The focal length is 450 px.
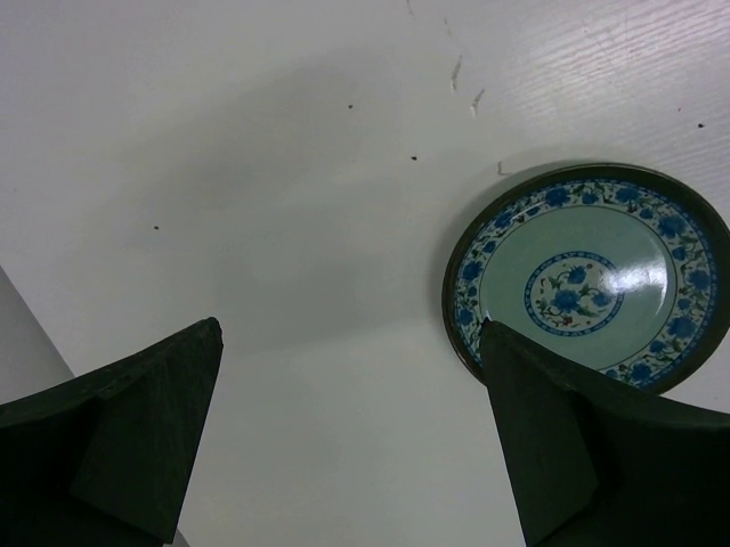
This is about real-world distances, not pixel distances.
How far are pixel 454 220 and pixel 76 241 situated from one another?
0.254 m

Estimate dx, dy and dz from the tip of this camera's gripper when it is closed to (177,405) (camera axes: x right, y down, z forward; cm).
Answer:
(-4.3, 1.5, -3.4)

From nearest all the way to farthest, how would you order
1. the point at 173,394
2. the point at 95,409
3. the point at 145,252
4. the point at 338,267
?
the point at 95,409
the point at 173,394
the point at 338,267
the point at 145,252

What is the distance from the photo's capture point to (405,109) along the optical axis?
0.771 ft

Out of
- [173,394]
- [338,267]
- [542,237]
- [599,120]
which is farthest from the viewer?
[338,267]

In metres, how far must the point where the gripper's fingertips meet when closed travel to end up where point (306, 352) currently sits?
0.166

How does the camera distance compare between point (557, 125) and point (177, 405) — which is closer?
point (177, 405)

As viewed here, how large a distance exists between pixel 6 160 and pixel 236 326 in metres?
0.184

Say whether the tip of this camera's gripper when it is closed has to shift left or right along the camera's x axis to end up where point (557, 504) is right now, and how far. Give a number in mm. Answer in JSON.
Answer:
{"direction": "right", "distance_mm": 45}

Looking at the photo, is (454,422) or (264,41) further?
(454,422)

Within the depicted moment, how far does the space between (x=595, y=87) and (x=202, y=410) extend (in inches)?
8.80

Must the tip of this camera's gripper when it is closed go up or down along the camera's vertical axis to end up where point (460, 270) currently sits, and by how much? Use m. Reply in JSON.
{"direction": "up", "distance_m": 0.020}

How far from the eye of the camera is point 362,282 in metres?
0.278

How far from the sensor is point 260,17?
0.755ft

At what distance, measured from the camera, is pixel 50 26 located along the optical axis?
25.1cm

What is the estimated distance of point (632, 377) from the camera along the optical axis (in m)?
0.261

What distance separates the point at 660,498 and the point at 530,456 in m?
0.046

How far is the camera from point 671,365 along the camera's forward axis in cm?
25.1

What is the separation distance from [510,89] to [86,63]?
238 mm

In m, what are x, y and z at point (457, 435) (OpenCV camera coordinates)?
(0.062, 0.113, 0.311)

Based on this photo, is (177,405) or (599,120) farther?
(599,120)

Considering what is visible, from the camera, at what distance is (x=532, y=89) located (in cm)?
22.1

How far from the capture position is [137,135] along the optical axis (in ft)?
0.875

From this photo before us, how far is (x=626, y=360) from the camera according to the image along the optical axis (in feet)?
0.857

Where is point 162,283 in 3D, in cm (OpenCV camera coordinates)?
(-14.2, 0.6, 30.5)

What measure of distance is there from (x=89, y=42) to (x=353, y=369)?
251 mm

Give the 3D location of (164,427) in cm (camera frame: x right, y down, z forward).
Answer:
(-5.0, 3.8, 10.8)
